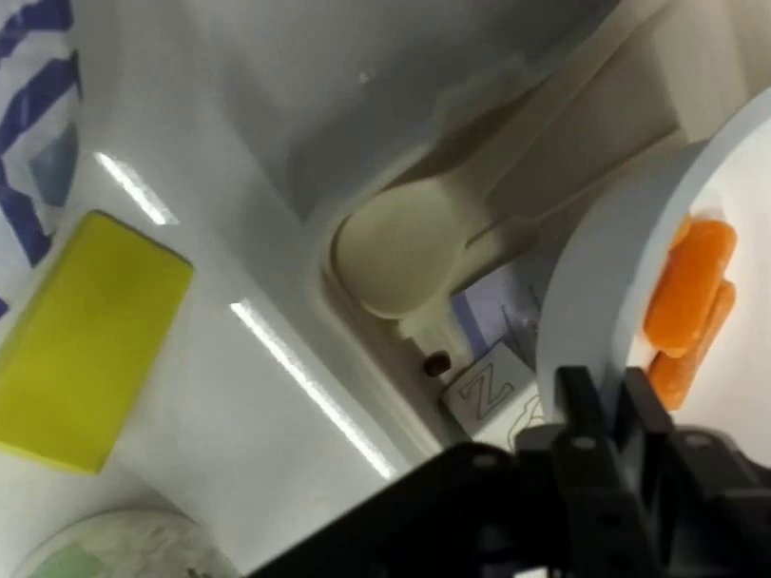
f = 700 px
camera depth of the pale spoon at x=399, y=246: 21.6 centimeters
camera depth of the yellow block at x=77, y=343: 17.0 centimeters
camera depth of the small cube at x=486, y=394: 24.2 centimeters
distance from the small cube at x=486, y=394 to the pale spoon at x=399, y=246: 6.1 centimeters
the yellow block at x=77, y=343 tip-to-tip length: 6.1 centimeters
